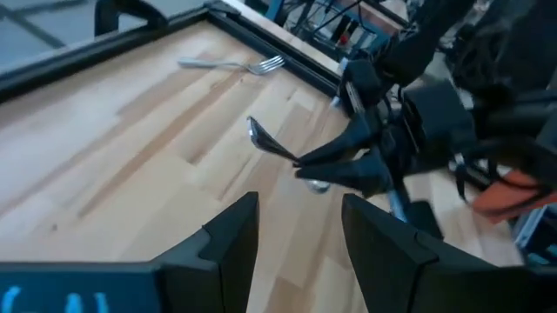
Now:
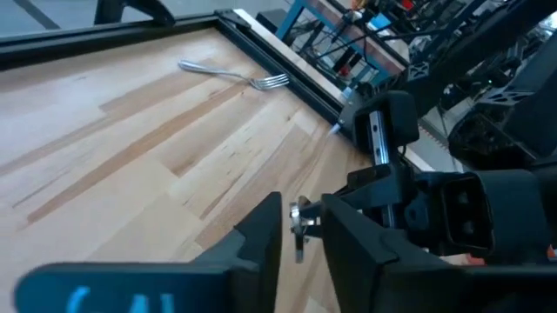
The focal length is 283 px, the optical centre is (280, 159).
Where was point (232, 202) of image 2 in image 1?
[246, 181]
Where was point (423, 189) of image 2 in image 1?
moved
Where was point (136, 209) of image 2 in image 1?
[163, 198]
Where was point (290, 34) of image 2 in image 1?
[282, 11]
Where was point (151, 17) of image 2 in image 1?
[146, 22]
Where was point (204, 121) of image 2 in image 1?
[209, 112]
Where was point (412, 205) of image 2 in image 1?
moved
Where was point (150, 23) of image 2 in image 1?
[146, 28]
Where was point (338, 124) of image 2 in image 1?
[337, 97]
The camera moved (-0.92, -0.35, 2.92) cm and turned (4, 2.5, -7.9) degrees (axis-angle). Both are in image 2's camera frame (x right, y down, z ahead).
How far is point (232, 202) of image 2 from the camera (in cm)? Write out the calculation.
In image 1: (246, 181)
Lens distortion: small
With the camera's turn undone = (246, 181) rotated by (-4, -2.5, 7.9) degrees = (229, 195)
Disparity in y = 195 − 202 = -7 px, too small to triangulate
Depth ≈ 31.4 cm
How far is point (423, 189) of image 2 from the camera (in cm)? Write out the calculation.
In image 1: it moved, so can't triangulate
Depth ≈ 20.5 cm
